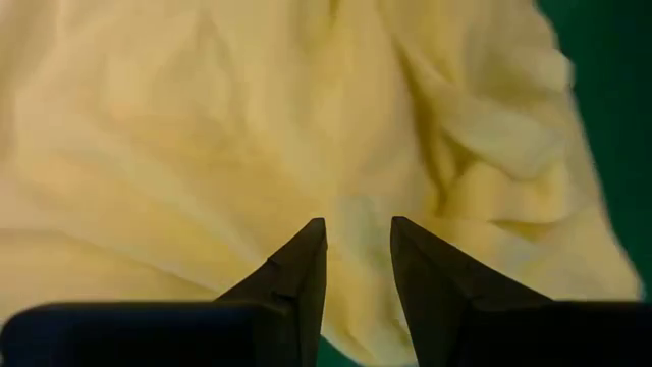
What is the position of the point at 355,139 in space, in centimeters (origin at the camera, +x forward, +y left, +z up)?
(17.8, -1.6, 2.4)

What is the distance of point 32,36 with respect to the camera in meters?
0.193

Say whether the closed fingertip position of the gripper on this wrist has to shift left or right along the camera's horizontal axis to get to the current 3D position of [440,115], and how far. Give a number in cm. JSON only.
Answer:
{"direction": "right", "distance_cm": 5.1}

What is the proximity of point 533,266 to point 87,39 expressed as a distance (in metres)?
0.283

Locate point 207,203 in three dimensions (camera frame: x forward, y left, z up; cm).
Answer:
(17.7, 6.4, -1.0)

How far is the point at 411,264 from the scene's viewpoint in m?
0.086

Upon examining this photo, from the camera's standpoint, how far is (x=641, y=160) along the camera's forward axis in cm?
21.1

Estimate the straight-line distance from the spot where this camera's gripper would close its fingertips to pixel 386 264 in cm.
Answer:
6.2

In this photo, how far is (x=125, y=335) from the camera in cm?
3.5

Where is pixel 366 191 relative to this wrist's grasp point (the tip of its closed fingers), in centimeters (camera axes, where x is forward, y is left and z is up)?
(6.4, -1.0, 1.5)

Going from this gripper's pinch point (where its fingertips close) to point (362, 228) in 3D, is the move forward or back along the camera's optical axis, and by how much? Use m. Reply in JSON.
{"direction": "forward", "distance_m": 0.059}

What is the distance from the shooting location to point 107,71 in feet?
0.627

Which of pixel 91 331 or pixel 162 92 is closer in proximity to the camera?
pixel 91 331

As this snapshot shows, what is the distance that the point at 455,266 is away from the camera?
71 mm

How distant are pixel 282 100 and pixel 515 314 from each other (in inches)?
6.46

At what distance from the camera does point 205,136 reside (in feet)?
0.619

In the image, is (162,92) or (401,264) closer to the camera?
(401,264)

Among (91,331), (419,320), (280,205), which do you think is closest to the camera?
(91,331)

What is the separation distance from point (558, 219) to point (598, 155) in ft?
0.230

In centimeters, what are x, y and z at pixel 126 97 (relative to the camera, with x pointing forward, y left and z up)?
(18.8, 11.5, 5.0)

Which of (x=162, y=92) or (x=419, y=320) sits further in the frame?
(x=162, y=92)

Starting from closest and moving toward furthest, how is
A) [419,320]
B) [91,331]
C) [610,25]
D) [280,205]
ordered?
1. [91,331]
2. [419,320]
3. [280,205]
4. [610,25]

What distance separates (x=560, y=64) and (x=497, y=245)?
10.8cm

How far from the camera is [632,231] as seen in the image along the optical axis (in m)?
0.197

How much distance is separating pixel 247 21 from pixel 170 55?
1.94 inches

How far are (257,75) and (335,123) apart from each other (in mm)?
55

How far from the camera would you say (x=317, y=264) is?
0.078 m
